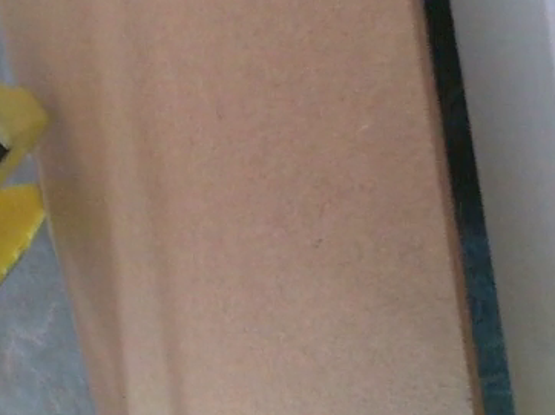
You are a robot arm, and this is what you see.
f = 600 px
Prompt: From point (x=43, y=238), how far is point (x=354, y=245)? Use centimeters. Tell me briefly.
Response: It's about 28.8 cm.

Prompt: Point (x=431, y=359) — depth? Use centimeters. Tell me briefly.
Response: Close to 10.8 cm.

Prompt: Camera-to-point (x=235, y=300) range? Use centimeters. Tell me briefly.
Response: 16.6 cm.

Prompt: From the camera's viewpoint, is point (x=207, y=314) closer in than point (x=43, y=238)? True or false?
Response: True.

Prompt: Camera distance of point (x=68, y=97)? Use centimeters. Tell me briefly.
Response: Point (x=68, y=97) sits about 24.5 cm away.

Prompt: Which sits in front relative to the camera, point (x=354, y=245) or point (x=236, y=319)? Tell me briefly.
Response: It looks like point (x=354, y=245) is nearer.

